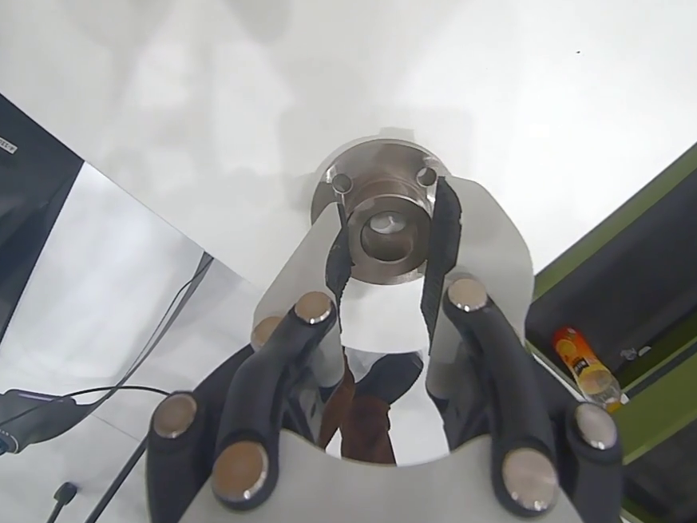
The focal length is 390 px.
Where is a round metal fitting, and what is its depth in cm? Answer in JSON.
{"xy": [386, 181], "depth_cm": 13.0}
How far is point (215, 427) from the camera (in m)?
0.073
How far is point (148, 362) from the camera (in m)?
0.900
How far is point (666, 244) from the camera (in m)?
0.709
